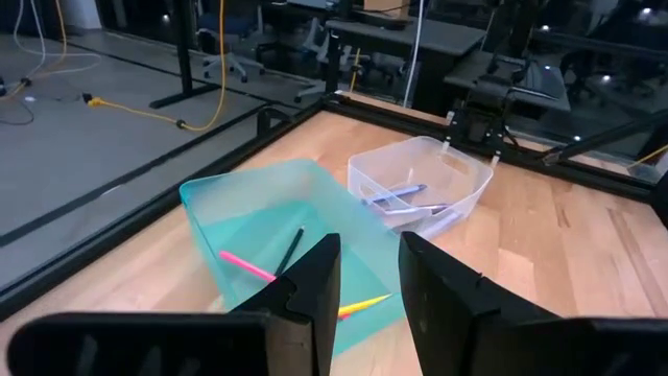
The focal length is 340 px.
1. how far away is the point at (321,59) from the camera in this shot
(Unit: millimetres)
roughly 3254 millimetres
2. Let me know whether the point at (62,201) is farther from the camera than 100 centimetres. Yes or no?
yes
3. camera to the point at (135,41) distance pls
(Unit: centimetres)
roughly 421.0 centimetres
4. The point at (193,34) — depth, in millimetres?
roughly 3452 millimetres
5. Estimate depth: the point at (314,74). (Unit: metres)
roughly 3.462 metres
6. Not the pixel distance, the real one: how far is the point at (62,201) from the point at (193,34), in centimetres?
roughly 235.7 centimetres
